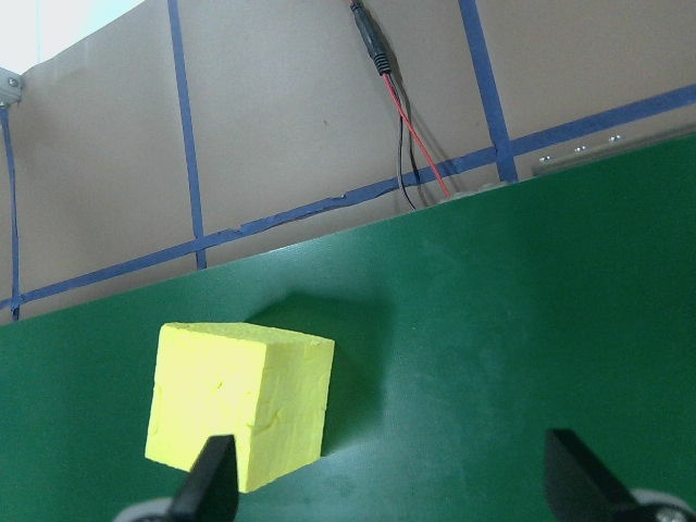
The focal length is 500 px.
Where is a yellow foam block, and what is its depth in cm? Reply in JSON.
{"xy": [247, 381], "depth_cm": 21.2}
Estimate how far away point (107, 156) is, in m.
0.457
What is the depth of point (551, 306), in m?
0.218
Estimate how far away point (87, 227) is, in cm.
46.1
